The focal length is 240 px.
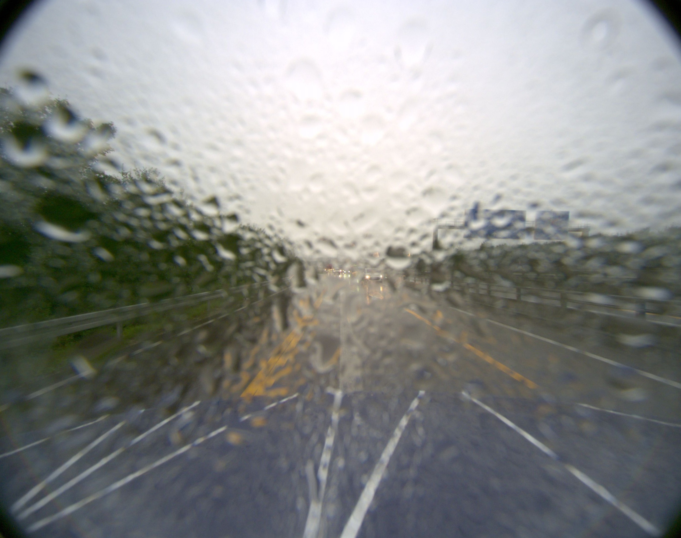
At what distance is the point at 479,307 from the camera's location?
9.44 meters

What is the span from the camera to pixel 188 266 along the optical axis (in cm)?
1383

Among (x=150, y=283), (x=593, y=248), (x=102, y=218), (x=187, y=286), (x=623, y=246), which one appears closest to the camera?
(x=102, y=218)

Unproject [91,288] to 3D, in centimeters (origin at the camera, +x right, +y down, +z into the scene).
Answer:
(-850, 57, 811)

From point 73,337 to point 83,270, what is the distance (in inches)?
205

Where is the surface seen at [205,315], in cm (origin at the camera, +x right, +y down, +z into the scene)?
(-534, 172, 938)

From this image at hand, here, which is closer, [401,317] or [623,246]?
[401,317]

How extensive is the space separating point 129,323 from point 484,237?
130 feet

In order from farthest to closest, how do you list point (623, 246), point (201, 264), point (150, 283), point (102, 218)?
point (623, 246)
point (201, 264)
point (150, 283)
point (102, 218)

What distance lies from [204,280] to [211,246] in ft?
13.9

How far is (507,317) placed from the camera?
7.78 m

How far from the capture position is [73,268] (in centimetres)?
765

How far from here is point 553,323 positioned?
6116 mm

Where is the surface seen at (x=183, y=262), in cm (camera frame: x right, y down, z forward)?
(-887, -52, 1339)

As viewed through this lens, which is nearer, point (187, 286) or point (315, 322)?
point (315, 322)

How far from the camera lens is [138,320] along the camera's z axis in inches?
234

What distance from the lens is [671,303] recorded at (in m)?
9.59

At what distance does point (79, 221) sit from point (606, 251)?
53.9 metres

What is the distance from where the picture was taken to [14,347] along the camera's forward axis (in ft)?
12.2

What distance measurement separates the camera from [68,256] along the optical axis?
293 inches

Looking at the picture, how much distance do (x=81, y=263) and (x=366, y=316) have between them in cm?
991

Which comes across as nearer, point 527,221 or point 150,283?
point 150,283

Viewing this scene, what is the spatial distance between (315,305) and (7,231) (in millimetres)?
9663
